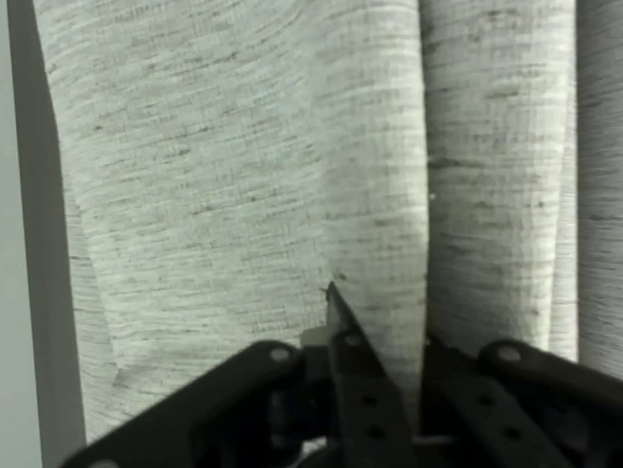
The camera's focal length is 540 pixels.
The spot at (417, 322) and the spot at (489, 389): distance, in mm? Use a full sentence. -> As the crow flies, the spot at (417, 322) to the spot at (489, 389) is 26 mm.
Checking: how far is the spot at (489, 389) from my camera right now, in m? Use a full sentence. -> The spot at (489, 389) appears at a camera distance of 0.105 m.
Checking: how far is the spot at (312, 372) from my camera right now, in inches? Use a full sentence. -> In this image, the depth of the spot at (312, 372) is roughly 4.9 in.
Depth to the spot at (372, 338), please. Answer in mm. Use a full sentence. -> The camera is separated from the spot at (372, 338) by 128 mm.
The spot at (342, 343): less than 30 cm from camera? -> yep
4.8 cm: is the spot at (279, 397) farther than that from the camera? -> yep
